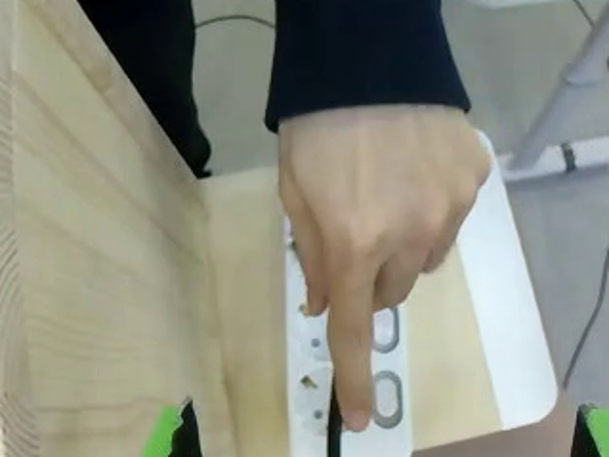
Please verify whether the lens is less than 600 millimetres from the strip at (396, 431).
Answer: Yes
ok so pixel (235, 261) and pixel (552, 270), which one is further away from the camera in this shot
Answer: pixel (552, 270)
Work out how far pixel (178, 335) is from the camera's viewpoint. [millimetres] Just the number.
Answer: 323
